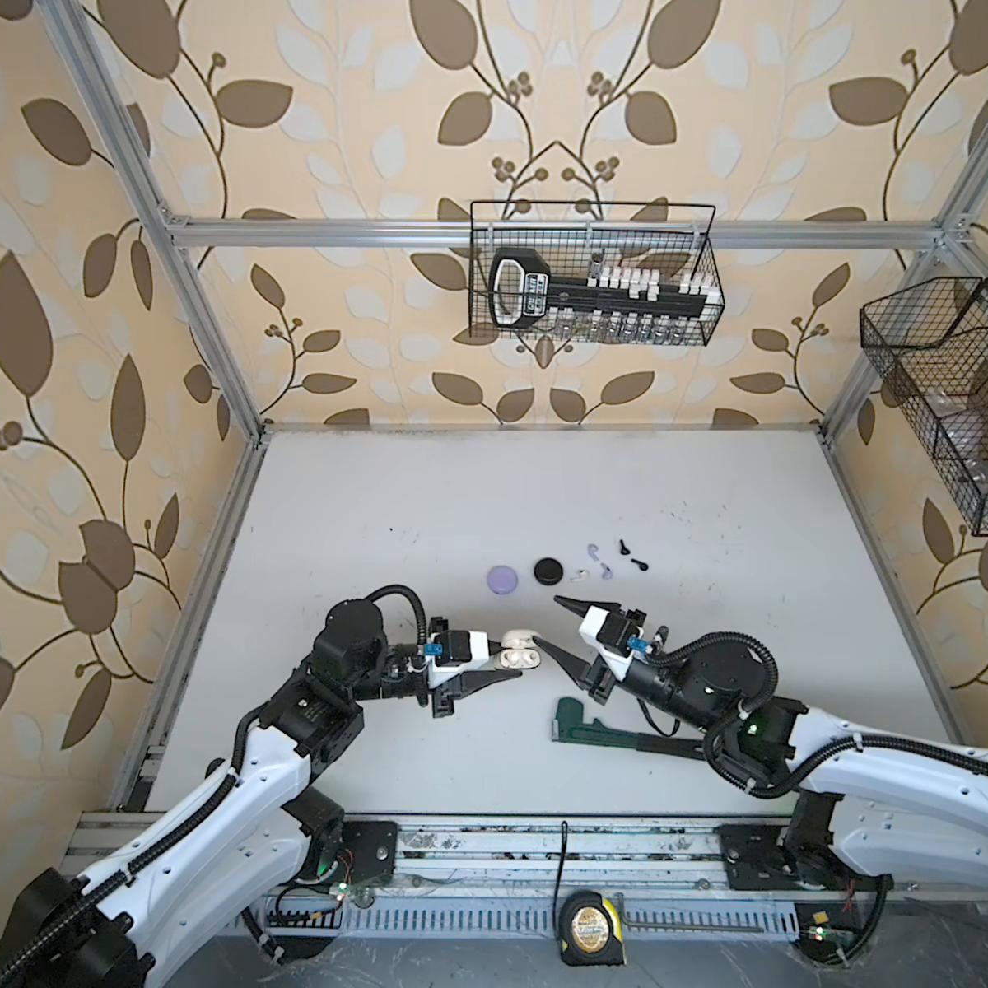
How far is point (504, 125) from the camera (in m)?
0.834
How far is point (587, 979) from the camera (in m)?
0.678
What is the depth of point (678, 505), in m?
1.107
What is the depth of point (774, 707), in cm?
60.5
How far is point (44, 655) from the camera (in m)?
0.713
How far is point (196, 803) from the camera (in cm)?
49.4
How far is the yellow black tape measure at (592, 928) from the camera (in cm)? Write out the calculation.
Physical span ≈ 7.3 cm
Edges: (559, 928), (624, 928)
Apparent span = 624 − 559 = 65 px
Focal length ≈ 610 px
Depth = focal length × physical span ÷ apparent span = 610 × 7.3 ÷ 65 = 68.5 cm
